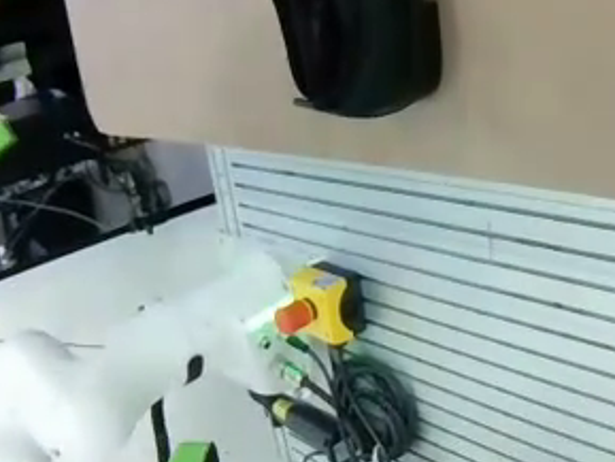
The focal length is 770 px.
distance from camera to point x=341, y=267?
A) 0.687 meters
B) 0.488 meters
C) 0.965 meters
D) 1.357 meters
C

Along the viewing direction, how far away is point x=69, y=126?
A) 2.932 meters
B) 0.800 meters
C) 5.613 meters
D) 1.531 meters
A

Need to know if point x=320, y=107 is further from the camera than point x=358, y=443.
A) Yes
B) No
B

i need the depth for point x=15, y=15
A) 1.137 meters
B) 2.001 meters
B

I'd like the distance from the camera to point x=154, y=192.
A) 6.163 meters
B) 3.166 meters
B

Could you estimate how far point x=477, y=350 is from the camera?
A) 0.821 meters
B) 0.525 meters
A

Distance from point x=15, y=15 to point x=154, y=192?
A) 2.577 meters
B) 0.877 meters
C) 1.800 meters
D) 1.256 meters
D

